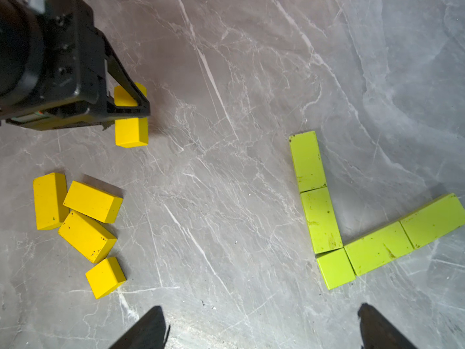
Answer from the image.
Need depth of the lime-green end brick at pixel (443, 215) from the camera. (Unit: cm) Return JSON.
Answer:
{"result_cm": 22.0}
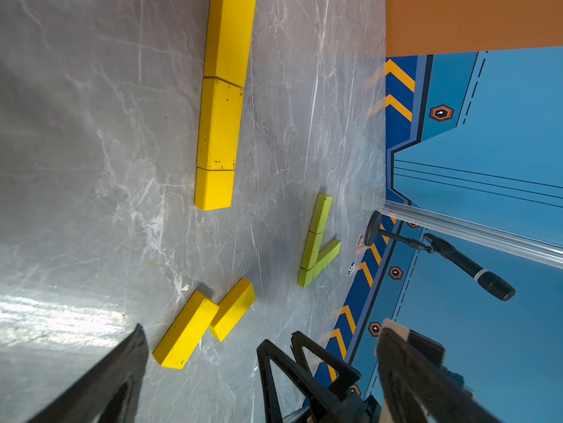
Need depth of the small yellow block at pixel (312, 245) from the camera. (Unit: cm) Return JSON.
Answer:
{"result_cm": 39.1}
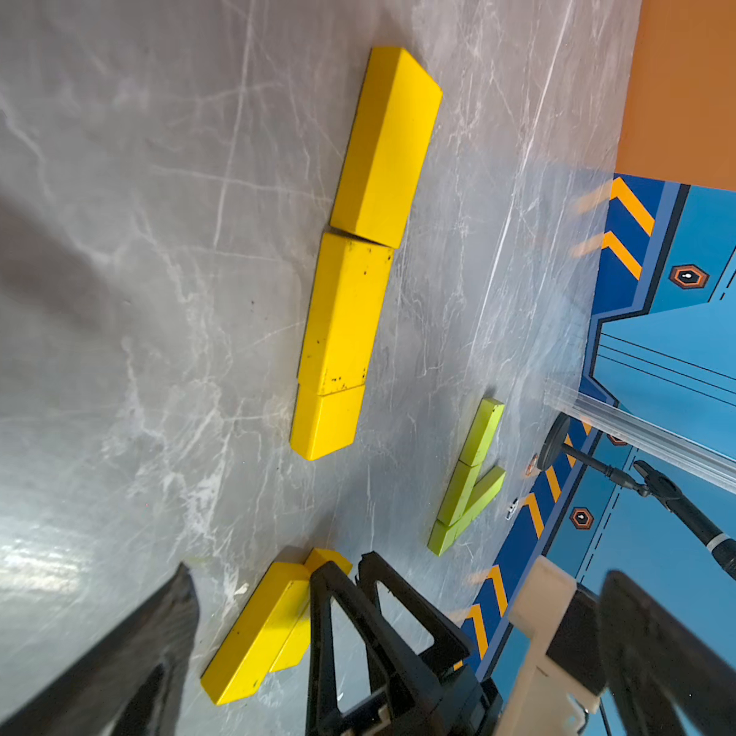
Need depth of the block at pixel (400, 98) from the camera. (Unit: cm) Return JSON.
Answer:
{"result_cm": 14.6}
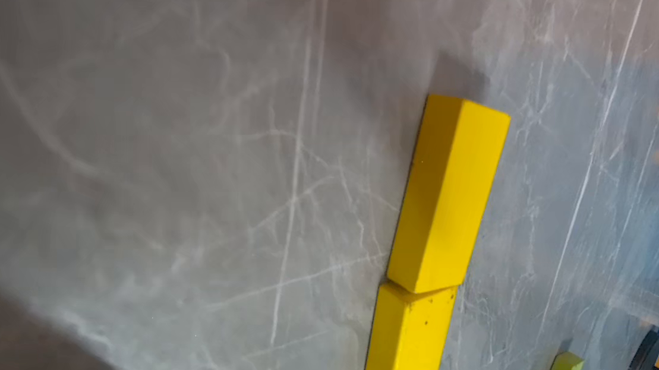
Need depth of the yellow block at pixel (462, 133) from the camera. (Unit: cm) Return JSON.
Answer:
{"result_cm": 12.2}
